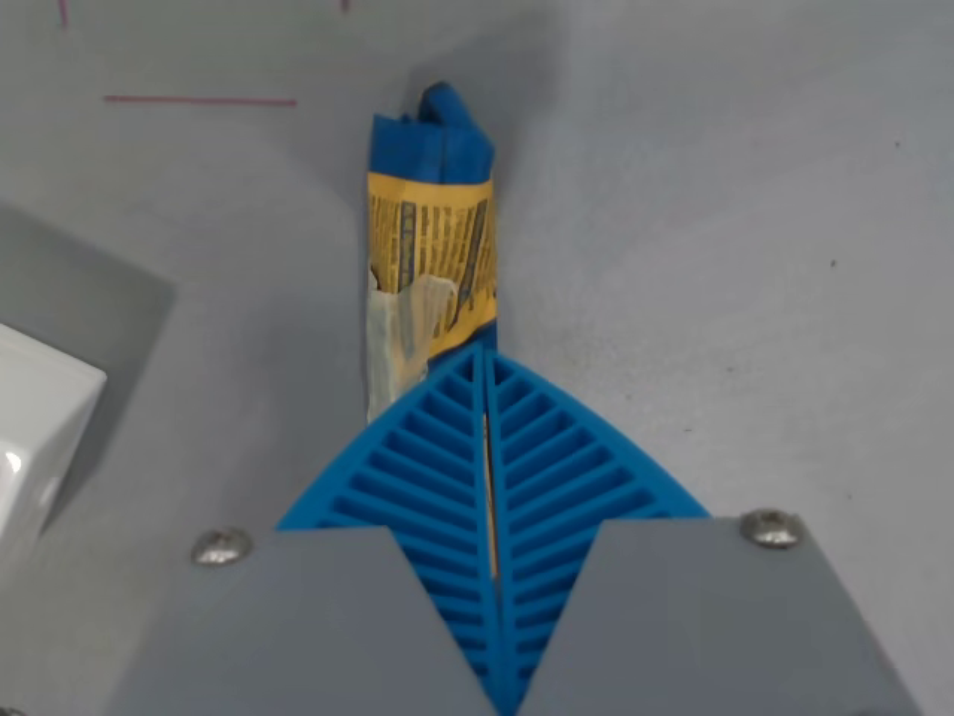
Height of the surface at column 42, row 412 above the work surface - 0.03 m.
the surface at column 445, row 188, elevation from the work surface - 0.03 m.
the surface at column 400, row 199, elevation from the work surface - 0.03 m.
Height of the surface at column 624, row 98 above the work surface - 0.00 m.
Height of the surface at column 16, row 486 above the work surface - 0.05 m.
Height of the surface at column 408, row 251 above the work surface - 0.03 m.
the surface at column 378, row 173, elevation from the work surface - 0.02 m.
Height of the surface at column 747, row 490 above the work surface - 0.00 m.
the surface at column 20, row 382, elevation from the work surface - 0.02 m.
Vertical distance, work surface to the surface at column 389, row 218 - 0.03 m.
